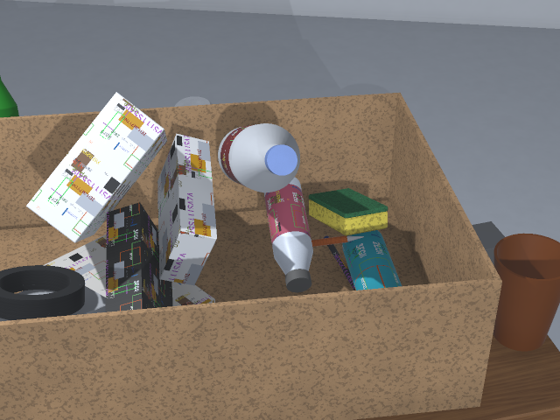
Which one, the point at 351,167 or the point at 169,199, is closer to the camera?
the point at 169,199

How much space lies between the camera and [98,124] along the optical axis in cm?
90.9

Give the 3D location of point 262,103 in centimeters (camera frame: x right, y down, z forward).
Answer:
(-2.3, -13.7, 115.5)

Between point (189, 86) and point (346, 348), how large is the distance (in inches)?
103.19

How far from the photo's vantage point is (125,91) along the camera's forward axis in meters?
3.355

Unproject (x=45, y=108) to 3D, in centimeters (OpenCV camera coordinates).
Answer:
(-84.9, -36.7, 324.0)

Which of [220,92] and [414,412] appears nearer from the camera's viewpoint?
[414,412]

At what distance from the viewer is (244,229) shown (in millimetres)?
1209

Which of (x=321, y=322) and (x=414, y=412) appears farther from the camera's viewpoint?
(x=414, y=412)

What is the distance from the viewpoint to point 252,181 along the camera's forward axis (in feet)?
3.164

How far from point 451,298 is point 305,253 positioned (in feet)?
0.809

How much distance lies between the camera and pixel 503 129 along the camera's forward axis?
311.2 cm

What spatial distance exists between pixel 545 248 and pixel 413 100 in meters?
2.334

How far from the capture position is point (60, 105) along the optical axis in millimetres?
3262

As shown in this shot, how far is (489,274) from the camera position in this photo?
86.9cm

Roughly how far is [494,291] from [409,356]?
108 mm

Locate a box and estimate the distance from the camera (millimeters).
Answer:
[99, 170], 909 millimeters

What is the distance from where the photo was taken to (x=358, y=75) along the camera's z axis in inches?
136.37
